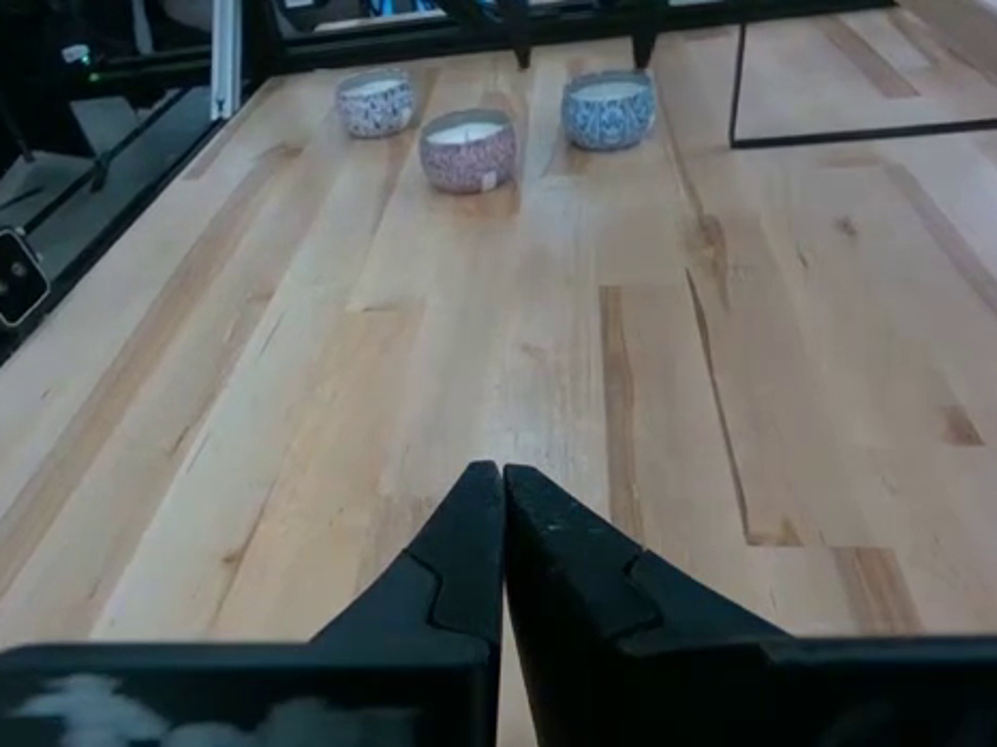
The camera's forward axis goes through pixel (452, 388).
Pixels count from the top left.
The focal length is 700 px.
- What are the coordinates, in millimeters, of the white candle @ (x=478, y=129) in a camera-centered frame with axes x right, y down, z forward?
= (20, -163, 447)
